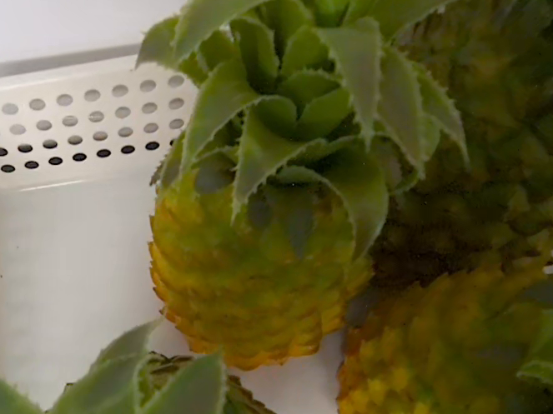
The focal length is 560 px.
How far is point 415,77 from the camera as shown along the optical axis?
0.488ft

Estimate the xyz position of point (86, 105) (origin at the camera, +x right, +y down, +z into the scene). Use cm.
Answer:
(-10.2, -5.2, 29.8)

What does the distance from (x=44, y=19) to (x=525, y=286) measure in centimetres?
25.3

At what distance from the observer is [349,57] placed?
0.140 metres

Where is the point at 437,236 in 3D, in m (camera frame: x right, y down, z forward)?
(0.064, 0.014, 0.265)

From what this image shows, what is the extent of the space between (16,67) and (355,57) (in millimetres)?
251

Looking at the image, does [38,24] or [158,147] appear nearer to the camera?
[38,24]

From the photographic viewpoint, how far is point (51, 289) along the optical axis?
11.92 inches

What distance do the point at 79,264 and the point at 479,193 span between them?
0.660 feet

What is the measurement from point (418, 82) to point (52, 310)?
0.748 ft

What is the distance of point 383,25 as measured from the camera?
0.169 meters

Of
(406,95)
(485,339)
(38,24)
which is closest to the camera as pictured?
(406,95)

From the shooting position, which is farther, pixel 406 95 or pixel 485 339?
pixel 485 339

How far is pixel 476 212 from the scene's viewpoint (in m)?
0.252

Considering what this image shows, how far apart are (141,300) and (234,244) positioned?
0.396 feet

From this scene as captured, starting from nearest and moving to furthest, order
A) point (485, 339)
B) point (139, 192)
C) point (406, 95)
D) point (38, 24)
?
point (406, 95)
point (485, 339)
point (38, 24)
point (139, 192)

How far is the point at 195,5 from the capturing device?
15.1 centimetres

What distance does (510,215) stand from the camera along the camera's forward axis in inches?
9.72

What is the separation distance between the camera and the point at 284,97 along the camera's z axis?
16.6 cm

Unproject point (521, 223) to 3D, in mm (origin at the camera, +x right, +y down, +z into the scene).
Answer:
(90, 9, 252)

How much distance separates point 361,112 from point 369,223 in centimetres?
4.6

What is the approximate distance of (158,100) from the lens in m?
0.312

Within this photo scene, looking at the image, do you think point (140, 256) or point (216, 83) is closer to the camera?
point (216, 83)
